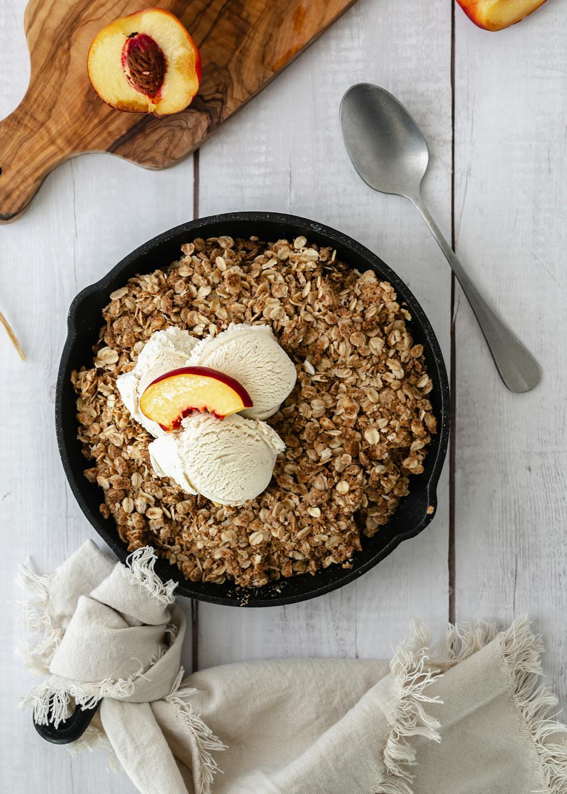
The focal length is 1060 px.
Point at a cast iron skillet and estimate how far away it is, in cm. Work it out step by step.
Pixel: (164, 257)
Edges: (113, 269), (398, 542)
Size in the image = sqrt((398 - 113)^2 + (542 - 269)^2) = 395 px
Actual size: about 22.0 cm
Distance = focal length * actual size / size in the image = 1060 * 22.0 / 395 = 59.0 cm
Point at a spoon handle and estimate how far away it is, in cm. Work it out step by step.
Pixel: (489, 322)
Edges: (414, 198), (530, 388)
Size in the image = sqrt((530 - 414)^2 + (388 - 198)^2) = 223 px
Actual size: about 13.1 cm
Distance = focal length * actual size / size in the image = 1060 * 13.1 / 223 = 62.3 cm
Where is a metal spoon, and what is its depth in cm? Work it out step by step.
Pixel: (402, 175)
Edges: (352, 87), (529, 390)
Size in the image = sqrt((529 - 352)^2 + (390 - 87)^2) = 351 px
Actual size: about 20.5 cm
Distance = focal length * actual size / size in the image = 1060 * 20.5 / 351 = 61.9 cm
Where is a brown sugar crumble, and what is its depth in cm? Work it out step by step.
Pixel: (317, 421)
Edges: (174, 564), (355, 271)
Size in the image = sqrt((355 - 174)^2 + (564 - 271)^2) = 344 px
Actual size: about 19.1 cm
Distance = focal length * actual size / size in the image = 1060 * 19.1 / 344 = 58.9 cm
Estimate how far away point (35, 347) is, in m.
0.643
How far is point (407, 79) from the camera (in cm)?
62.9
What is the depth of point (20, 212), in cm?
63.2
